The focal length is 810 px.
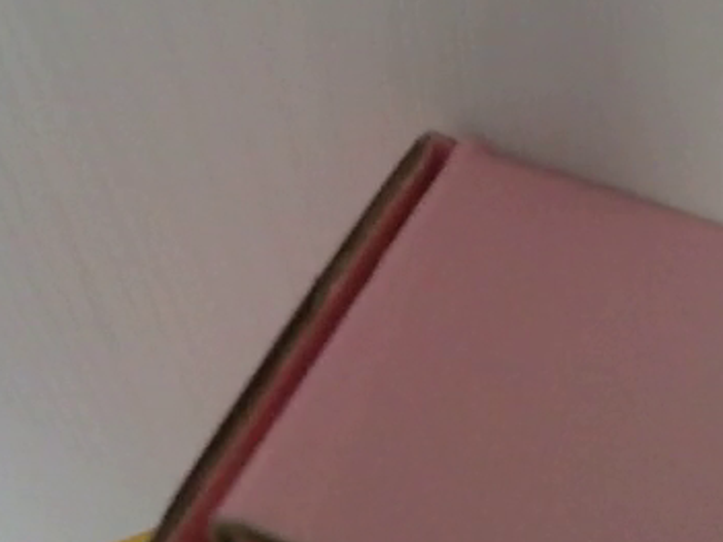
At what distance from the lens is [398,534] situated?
56mm

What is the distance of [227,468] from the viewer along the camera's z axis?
58 mm

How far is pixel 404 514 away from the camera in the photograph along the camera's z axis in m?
0.057

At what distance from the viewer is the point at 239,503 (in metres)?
0.056
